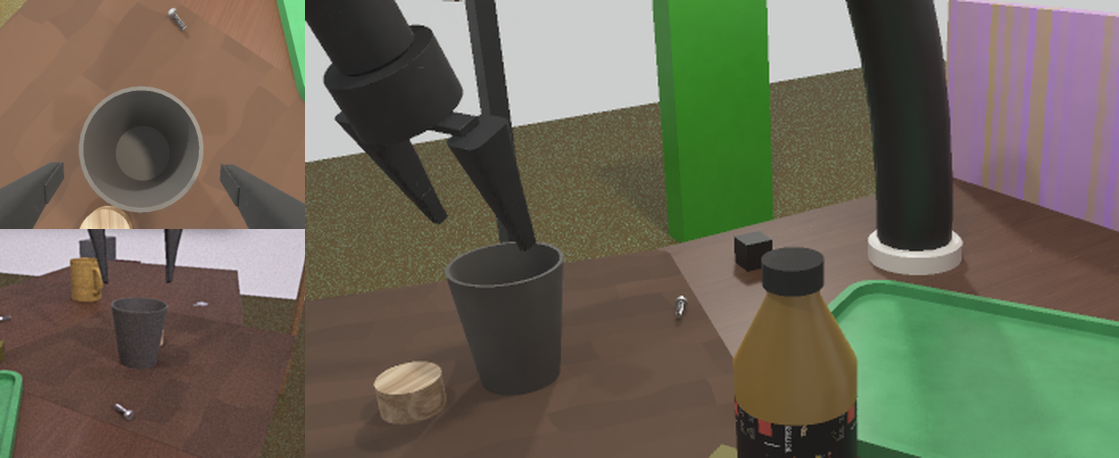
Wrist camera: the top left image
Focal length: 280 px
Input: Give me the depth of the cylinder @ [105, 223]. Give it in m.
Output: approx. 0.252 metres
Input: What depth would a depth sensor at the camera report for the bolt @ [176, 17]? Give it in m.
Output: approx. 0.309 metres
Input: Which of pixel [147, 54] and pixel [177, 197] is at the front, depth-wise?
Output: pixel [177, 197]
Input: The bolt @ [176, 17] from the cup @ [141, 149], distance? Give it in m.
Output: approx. 0.153 metres
